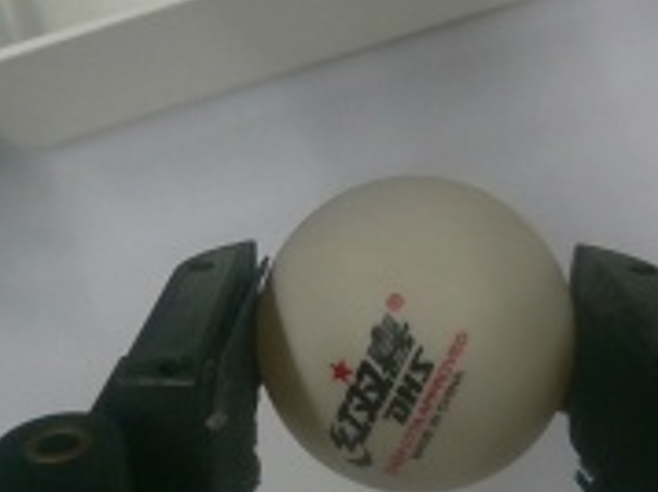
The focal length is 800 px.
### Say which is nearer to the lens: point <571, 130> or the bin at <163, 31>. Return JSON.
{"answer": "bin at <163, 31>"}

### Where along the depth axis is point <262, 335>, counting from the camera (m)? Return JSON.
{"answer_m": 0.095}

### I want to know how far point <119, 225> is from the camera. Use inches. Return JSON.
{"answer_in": 11.8}

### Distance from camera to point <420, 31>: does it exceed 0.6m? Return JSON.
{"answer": false}

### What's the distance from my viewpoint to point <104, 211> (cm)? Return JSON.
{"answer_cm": 30.0}

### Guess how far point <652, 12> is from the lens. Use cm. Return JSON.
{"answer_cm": 33.9}

